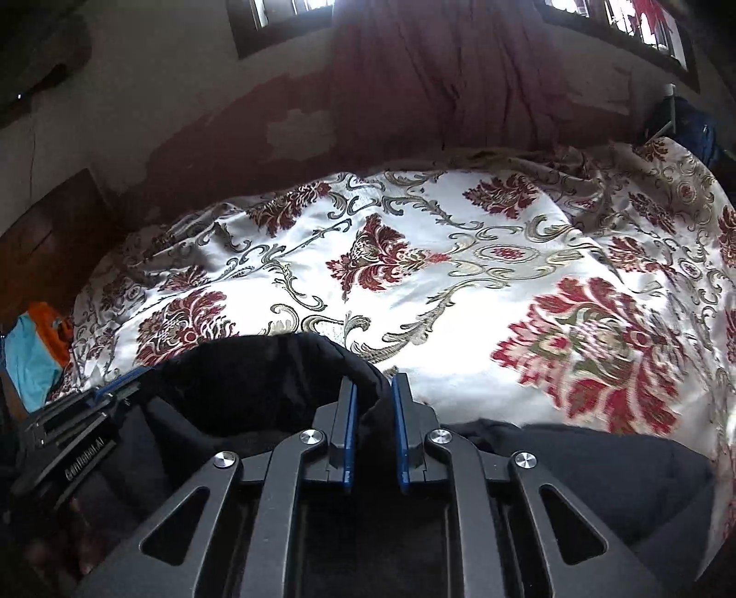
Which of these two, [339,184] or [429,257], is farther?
[339,184]

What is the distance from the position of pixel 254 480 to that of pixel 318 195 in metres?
0.548

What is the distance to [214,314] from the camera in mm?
292

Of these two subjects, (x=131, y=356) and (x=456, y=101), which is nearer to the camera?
(x=131, y=356)

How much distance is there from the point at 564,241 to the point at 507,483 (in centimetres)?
34.3

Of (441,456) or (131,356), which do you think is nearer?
(441,456)

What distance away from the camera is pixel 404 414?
9.4 centimetres

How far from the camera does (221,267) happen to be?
515 mm

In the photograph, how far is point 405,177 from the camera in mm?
541

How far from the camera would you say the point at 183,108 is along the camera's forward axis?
0.628 metres

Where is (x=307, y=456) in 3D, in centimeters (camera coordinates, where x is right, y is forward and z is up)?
(-1.8, 7.1, -4.1)

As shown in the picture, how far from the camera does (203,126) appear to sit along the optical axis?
0.681 metres

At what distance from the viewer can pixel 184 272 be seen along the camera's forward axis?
54.8 cm

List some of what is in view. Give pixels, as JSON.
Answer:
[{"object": "dark navy jacket", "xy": [598, 468]}]

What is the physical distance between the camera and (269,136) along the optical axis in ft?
2.351

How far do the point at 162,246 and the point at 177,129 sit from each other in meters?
0.468

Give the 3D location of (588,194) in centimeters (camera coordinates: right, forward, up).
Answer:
(43.2, 40.5, 23.0)

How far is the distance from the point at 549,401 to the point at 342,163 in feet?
2.625
